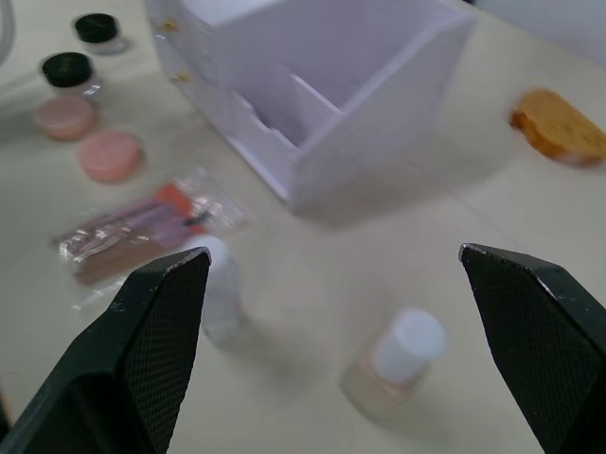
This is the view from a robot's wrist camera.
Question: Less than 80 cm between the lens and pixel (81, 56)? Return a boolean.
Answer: True

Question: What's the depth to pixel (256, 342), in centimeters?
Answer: Roughly 27.0 cm.

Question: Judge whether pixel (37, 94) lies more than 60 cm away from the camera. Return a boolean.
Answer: False

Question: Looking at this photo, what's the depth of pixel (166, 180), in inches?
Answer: It's roughly 13.9 in from the lens.

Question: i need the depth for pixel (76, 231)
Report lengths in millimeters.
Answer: 310 mm from the camera.

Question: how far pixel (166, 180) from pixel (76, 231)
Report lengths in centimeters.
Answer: Straight line: 8.8 cm.

